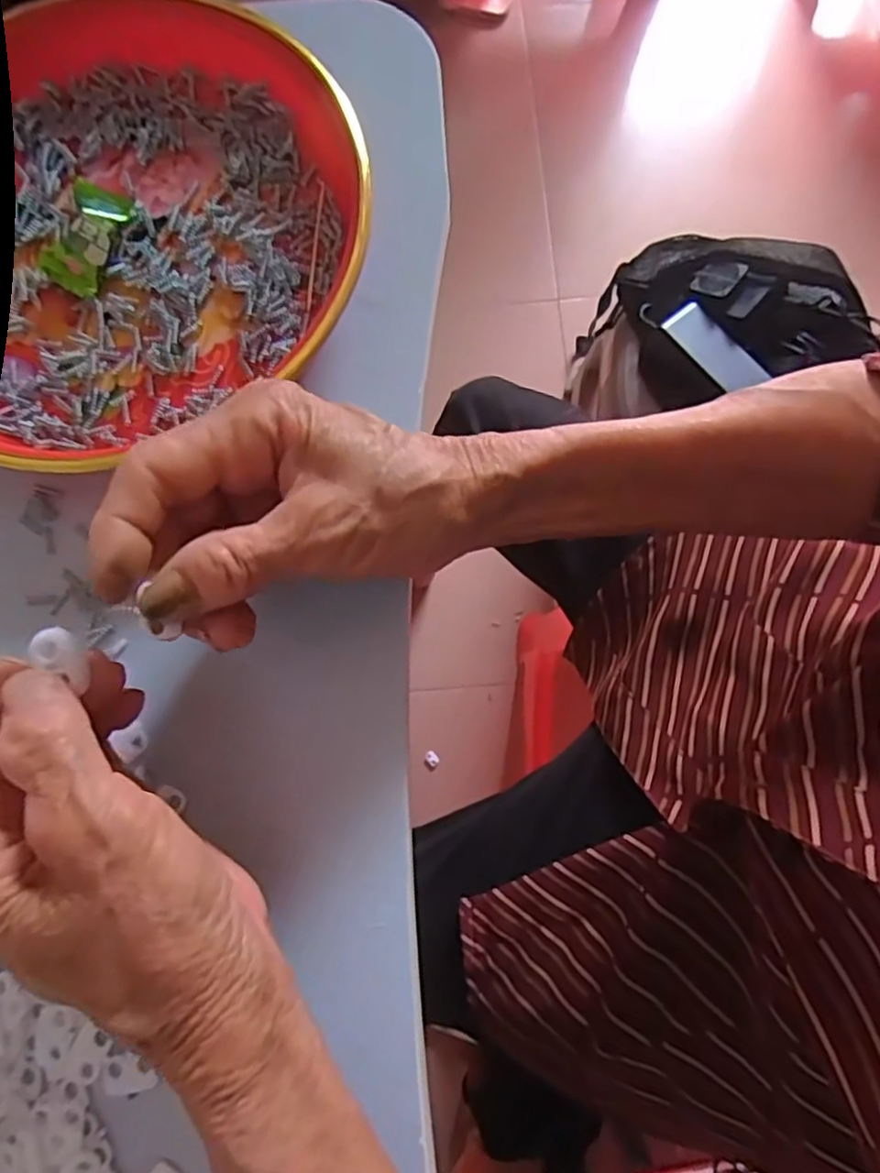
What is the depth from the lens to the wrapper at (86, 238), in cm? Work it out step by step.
Opposite edges: (106, 190), (62, 289)
Actual size across the view ≈ 4.6 cm
Size in the image = √((106 − 62)² + (289 − 190)²) = 108 px
Focal length ≈ 680 px
Depth = focal length × actual size / size in the image = 680 × 4.6 / 108 = 29.0 cm
